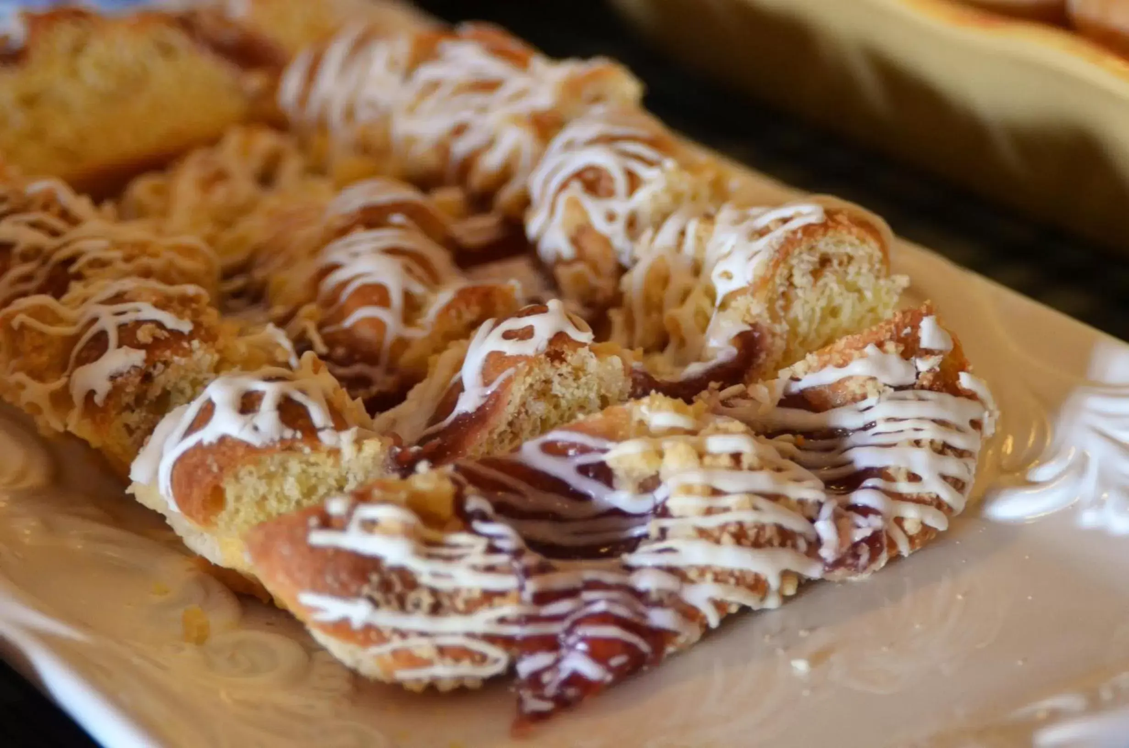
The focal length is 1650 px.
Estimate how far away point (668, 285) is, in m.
0.35
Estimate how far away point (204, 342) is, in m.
0.33
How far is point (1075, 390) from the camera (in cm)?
32.8
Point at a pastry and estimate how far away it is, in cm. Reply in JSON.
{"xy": [637, 521], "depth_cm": 29.3}
